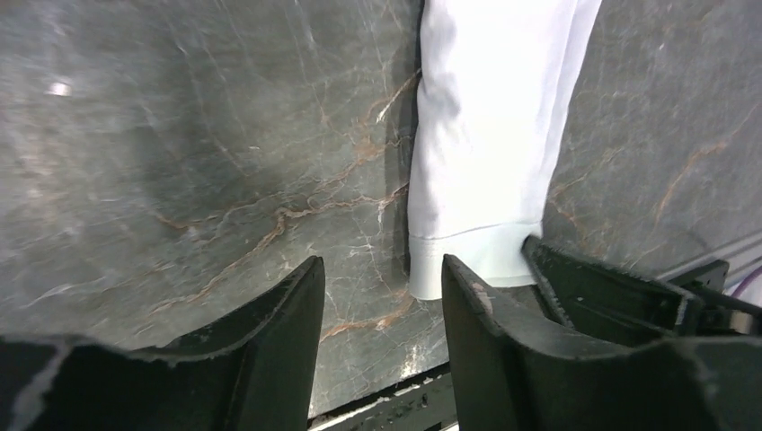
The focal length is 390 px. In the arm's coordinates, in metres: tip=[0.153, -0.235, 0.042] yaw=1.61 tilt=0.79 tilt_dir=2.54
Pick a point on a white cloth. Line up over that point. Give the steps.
White cloth: pixel (503, 47)
Going straight down, the gripper lands at: (342, 239)
Offset right in the image ≈ 0.072 m
Offset up in the image ≈ 0.084 m
Image right, in the arm's axes = (cos(yaw), sin(yaw)) = (cos(1.61), sin(1.61)) = (-0.039, 0.999)
Image up, in the arm's axes = (-sin(yaw), cos(yaw)) = (-0.999, -0.039)
Move = offset right × image right + offset up × image up = 0.072 × (-0.039, 0.999) + 0.084 × (-0.999, -0.039) = (-0.087, 0.069) m
Goal = tip + move = (0.153, -0.235) + (-0.087, 0.069) = (0.066, -0.166) m
Length of the move = √((-0.087)² + 0.069²) = 0.111 m
Lined up already (within 0.02 m)? 0.111 ≥ 0.02, so no
